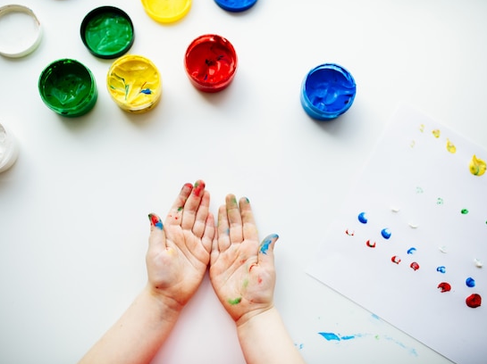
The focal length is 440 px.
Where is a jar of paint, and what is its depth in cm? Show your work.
Pixel: (68, 87)
Edge pixels: (45, 68), (91, 108)
Span in pixels = sqrt((91 - 45)**2 + (108 - 68)**2) = 61 px
Actual span ~ 5.0 cm
Depth = focal length * actual span / span in pixels = 440 * 5.0 / 61 = 36.1 cm
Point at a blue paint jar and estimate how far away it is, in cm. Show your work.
Pixel: (327, 91)
Edge pixels: (309, 115), (345, 69)
Span in pixels = sqrt((345 - 309)**2 + (115 - 69)**2) = 58 px
Actual span ~ 4.9 cm
Depth = focal length * actual span / span in pixels = 440 * 4.9 / 58 = 37.2 cm
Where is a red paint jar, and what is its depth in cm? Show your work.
Pixel: (210, 62)
Edge pixels: (209, 35), (212, 92)
Span in pixels = sqrt((212 - 209)**2 + (92 - 35)**2) = 57 px
Actual span ~ 4.8 cm
Depth = focal length * actual span / span in pixels = 440 * 4.8 / 57 = 37.1 cm
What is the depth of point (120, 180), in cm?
36.2
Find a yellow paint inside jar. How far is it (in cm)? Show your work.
Pixel: (134, 83)
Edge pixels: (121, 57), (148, 110)
Span in pixels = sqrt((148 - 121)**2 + (110 - 57)**2) = 59 px
Actual span ~ 4.8 cm
Depth = focal length * actual span / span in pixels = 440 * 4.8 / 59 = 35.8 cm
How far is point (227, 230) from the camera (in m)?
0.36
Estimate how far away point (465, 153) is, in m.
0.38
